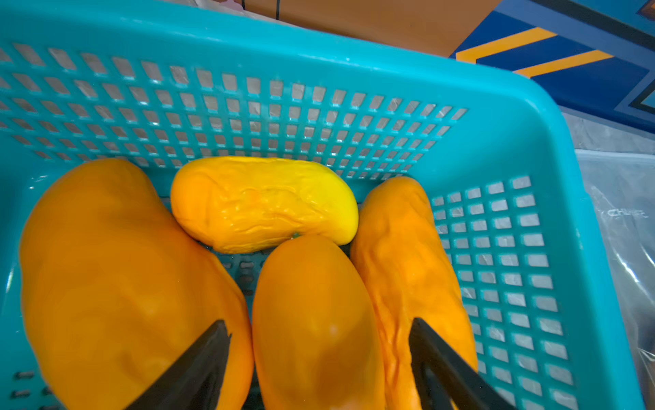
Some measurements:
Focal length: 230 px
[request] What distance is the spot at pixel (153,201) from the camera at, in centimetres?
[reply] 13.5
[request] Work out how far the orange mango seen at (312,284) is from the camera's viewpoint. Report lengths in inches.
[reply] 4.2
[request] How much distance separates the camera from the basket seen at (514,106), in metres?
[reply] 0.127
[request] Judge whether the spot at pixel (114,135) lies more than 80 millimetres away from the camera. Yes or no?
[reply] Yes
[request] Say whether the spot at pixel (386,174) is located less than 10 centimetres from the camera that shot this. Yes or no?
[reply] No
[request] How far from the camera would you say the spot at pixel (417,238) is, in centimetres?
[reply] 14.9
